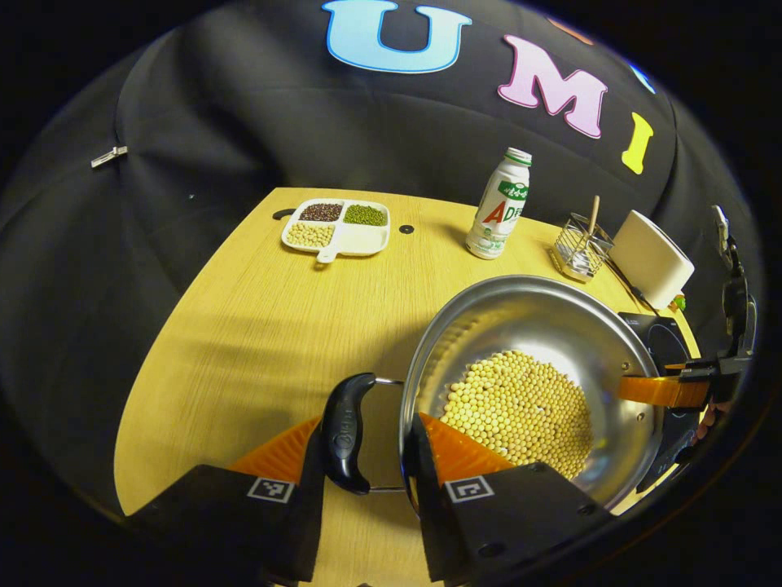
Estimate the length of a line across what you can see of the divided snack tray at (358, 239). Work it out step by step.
Real size ≈ 16.3 cm
Edges: (284, 228), (389, 234)
Size in the image = sqrt((389 - 284)^2 + (234 - 228)^2) = 105 px
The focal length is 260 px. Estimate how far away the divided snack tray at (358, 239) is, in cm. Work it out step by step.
Distance from the camera = focal length * real size / size in the image = 260 * 16.3 / 105 = 40.4 cm
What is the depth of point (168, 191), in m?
0.458
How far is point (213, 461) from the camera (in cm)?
15.0
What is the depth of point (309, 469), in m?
0.081
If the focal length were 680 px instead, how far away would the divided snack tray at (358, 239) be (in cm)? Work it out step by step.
Distance from the camera = focal length * real size / size in the image = 680 * 16.3 / 105 = 105.6 cm
